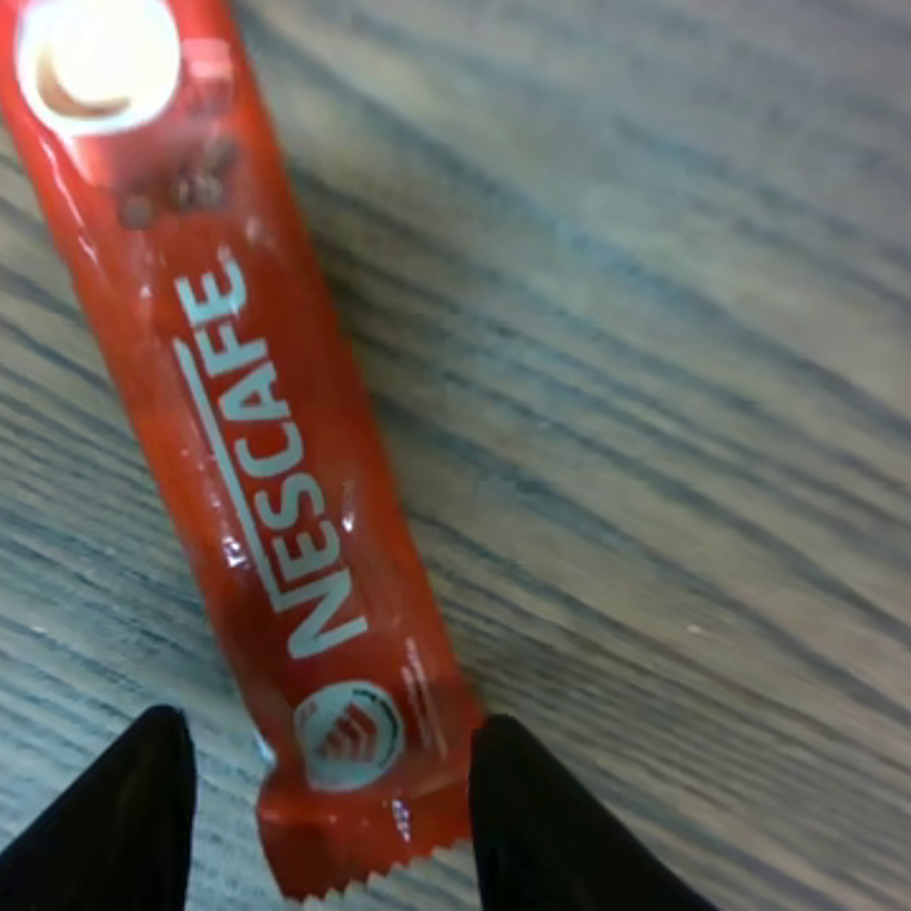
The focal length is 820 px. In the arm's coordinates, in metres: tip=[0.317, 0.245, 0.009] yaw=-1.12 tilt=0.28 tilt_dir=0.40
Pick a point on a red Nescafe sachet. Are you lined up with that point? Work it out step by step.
Red Nescafe sachet: at (246, 431)
Where the gripper would land: (337, 741)
Offset right in the picture ≈ -0.010 m
Offset up in the picture ≈ 0.037 m
Picture right, in the arm's axes = (cos(yaw), sin(yaw)) = (cos(-1.12), sin(-1.12)) = (0.436, -0.900)
Picture up, in the arm's axes = (-sin(yaw), cos(yaw)) = (0.900, 0.436)
Move = offset right * picture right + offset up * picture up = -0.010 * (0.436, -0.900) + 0.037 * (0.900, 0.436) = (0.029, 0.025) m
Target = tip + move = (0.317, 0.245) + (0.029, 0.025) = (0.346, 0.270) m
Distance to move = sqrt(0.029^2 + 0.025^2) = 0.038 m
Lined up (within 0.02 m)? 0.038 >= 0.02, so no
